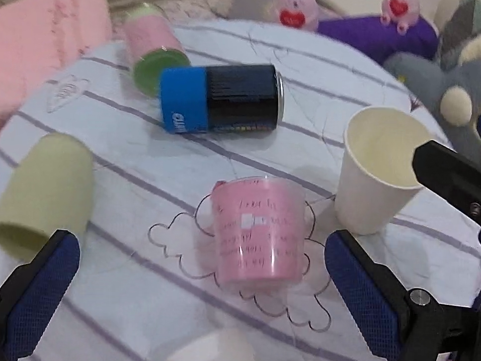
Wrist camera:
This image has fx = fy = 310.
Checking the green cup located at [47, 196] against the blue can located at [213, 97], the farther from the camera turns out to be the blue can.
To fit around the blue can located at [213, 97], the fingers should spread 6.0 centimetres.
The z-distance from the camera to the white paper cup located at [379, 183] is 15.8 centimetres.
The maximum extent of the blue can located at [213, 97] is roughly 10.8 centimetres.
